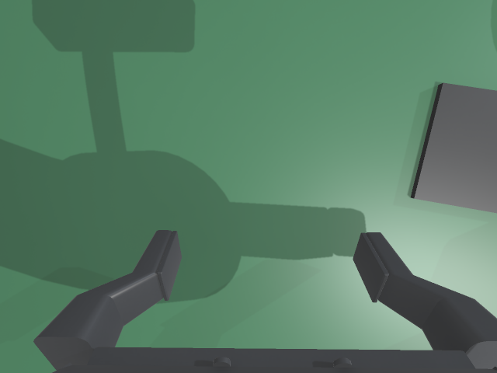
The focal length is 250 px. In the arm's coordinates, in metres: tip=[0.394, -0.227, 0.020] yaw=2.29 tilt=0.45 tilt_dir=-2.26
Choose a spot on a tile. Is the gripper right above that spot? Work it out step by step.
Tile: pixel (460, 150)
Spot straight below the gripper: (268, 235)
Error right in the image ≈ 0.094 m
Error up in the image ≈ 0.047 m
Image right, in the arm's axes = (cos(yaw), sin(yaw)) = (cos(2.29), sin(2.29)) = (-0.659, 0.752)
Image up, in the arm's axes = (-sin(yaw), cos(yaw)) = (-0.752, -0.659)
Move = error right * image right + error up * image up = 0.094 * (-0.659, 0.752) + 0.047 * (-0.752, -0.659) = (-0.097, 0.040) m
New position = tip + move = (0.394, -0.227) + (-0.097, 0.040) = (0.297, -0.187) m
Length of the move = sqrt((-0.097)^2 + 0.040^2) = 0.105 m
Lined up (within 0.02 m)? 0.105 >= 0.02, so no
